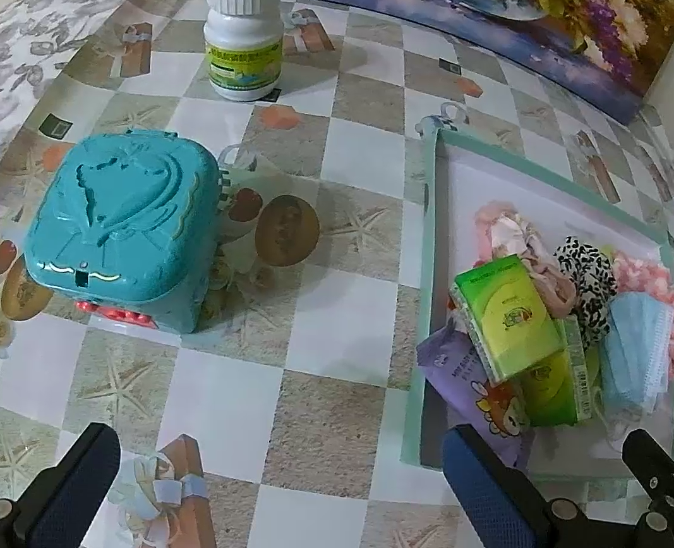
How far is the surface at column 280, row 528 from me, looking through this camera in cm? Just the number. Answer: 17
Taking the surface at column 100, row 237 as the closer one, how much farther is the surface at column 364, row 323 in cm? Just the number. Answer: 10
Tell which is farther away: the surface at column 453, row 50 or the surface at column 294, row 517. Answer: surface at column 453, row 50
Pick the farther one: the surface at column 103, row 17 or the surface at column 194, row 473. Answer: surface at column 103, row 17
